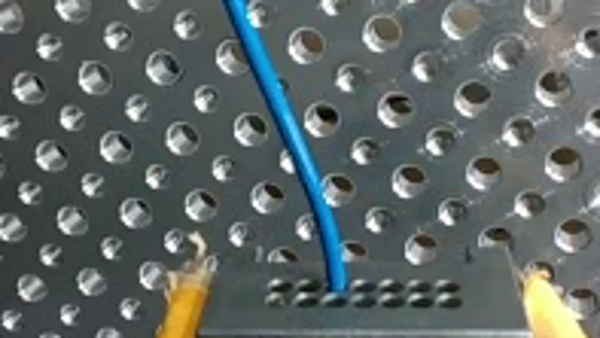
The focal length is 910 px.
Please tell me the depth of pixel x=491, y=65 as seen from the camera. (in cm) 22.5 cm
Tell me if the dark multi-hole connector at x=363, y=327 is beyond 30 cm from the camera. no
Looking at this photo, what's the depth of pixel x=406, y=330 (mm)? 111 mm
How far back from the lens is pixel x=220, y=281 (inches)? 4.9 in
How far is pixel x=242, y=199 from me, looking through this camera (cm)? 25.5 cm
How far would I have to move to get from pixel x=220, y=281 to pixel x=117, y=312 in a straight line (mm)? 163 mm
